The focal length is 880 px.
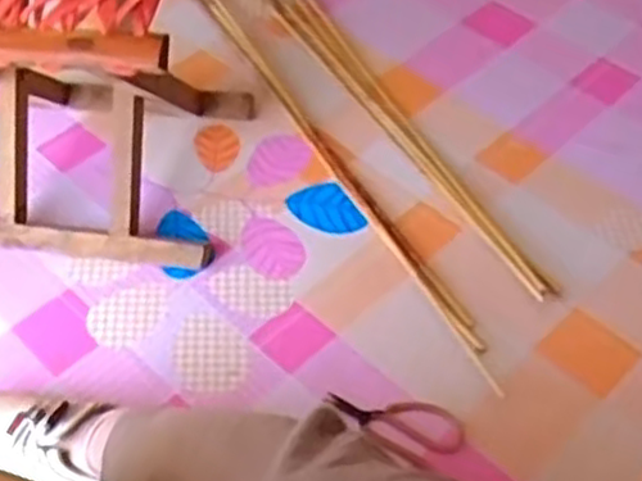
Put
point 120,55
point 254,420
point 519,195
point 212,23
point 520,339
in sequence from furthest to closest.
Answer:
1. point 212,23
2. point 519,195
3. point 520,339
4. point 120,55
5. point 254,420

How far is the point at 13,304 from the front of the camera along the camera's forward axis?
2.718ft

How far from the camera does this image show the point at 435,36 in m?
1.056

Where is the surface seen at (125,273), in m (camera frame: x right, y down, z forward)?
(-0.186, 0.032, 0.838)

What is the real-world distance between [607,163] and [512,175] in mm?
100

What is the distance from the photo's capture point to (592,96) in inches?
37.43

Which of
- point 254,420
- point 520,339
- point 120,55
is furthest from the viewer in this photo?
point 520,339

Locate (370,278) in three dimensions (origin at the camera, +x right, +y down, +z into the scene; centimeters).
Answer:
(4.8, 3.8, 85.4)

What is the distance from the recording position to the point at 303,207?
0.888 meters

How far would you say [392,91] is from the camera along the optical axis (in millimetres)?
979

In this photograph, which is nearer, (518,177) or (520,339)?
(520,339)

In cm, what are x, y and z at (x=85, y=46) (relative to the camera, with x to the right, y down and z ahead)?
(-17.7, -14.5, 67.5)

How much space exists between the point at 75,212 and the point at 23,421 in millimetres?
298

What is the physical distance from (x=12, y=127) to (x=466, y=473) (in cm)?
52.0

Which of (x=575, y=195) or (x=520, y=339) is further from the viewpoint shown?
(x=575, y=195)

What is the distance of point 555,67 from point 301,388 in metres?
0.486

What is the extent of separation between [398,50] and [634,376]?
0.493m

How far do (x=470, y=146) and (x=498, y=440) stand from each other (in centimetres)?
33.5

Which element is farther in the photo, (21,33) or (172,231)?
(172,231)

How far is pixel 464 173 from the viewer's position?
919mm

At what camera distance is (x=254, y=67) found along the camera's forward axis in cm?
101.4

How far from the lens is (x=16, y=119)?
2.734 feet

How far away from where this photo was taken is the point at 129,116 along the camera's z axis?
0.827 m
